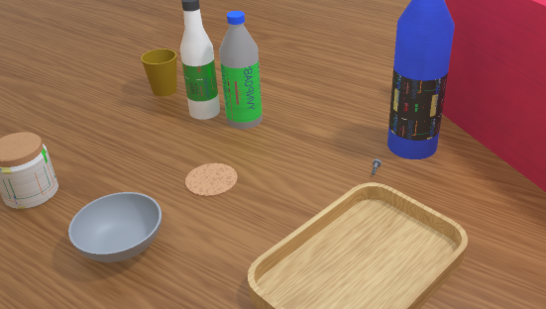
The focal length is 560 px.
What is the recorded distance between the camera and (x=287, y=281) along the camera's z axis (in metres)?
0.753

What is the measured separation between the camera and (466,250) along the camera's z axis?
78.5 cm

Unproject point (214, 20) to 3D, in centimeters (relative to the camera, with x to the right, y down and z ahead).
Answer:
(-15.5, -35.7, 149.4)

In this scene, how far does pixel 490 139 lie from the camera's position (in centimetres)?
96.3

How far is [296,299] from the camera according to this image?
72.9 cm

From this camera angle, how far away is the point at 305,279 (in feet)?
2.475

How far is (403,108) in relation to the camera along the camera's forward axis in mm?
912

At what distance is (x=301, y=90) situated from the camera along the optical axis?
117.0 cm

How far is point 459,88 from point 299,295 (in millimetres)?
506

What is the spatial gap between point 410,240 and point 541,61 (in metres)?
0.328

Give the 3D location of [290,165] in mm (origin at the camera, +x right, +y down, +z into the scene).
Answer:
(31, 19, 962)

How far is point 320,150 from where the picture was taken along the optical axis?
996mm

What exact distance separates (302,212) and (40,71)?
2.493 ft

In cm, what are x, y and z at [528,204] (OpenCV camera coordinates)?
(39.6, 7.8, 85.4)

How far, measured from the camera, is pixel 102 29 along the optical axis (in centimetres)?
147.3

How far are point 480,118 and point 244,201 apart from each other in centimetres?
43.9
